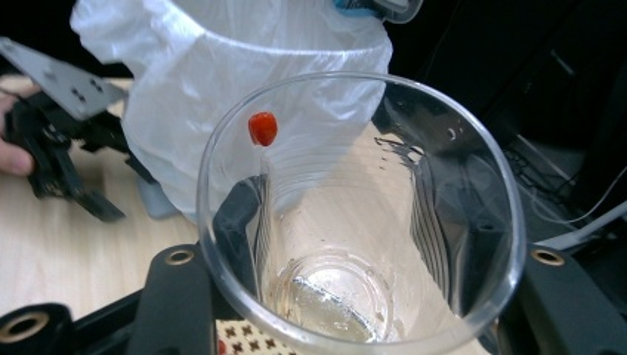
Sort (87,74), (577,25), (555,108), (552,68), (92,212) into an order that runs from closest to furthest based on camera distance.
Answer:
(87,74) < (92,212) < (577,25) < (552,68) < (555,108)

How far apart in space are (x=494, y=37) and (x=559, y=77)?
1.253ft

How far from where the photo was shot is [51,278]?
295 mm

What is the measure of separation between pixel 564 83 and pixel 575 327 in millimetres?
1908

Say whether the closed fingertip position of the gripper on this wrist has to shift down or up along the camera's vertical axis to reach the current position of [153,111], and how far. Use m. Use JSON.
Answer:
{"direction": "up", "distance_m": 0.057}

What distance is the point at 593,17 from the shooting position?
4.179 feet

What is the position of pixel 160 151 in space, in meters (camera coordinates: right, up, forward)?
(-0.131, 0.022, 0.275)

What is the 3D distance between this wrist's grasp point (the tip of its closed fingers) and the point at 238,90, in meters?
0.145

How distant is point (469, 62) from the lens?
4.895ft

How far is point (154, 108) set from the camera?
242 millimetres

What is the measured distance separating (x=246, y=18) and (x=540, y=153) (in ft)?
7.320

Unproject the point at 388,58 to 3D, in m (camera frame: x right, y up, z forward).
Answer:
(0.067, 0.106, 0.288)

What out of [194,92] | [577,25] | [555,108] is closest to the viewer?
[194,92]

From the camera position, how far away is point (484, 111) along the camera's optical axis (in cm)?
158.4

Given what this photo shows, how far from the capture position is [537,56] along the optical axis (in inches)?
54.32

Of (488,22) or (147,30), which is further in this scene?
(488,22)

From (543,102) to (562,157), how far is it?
42.8cm

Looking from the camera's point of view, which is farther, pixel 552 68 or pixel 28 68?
pixel 552 68

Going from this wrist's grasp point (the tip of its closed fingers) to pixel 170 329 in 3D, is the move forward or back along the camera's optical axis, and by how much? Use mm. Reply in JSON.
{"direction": "back", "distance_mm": 60}

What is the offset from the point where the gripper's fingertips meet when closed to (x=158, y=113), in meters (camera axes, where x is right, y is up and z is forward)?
(-0.127, 0.056, 0.133)

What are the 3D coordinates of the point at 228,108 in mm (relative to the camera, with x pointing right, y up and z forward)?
(-62, 50, 236)

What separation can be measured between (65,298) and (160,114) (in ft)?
0.640

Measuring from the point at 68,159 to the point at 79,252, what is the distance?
9.4cm

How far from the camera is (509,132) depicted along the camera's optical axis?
1876 millimetres

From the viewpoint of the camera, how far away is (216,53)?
0.210 metres

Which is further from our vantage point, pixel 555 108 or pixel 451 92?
pixel 555 108

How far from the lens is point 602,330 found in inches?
2.00
